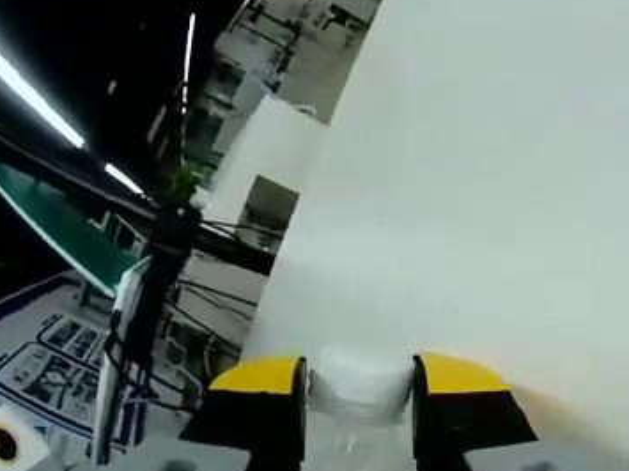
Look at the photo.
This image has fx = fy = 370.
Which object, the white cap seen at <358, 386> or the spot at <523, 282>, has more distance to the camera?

the spot at <523, 282>

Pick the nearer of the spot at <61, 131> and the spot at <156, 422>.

the spot at <156, 422>

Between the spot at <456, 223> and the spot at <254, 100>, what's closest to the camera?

the spot at <456, 223>

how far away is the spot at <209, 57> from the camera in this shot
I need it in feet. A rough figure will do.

about 15 ft

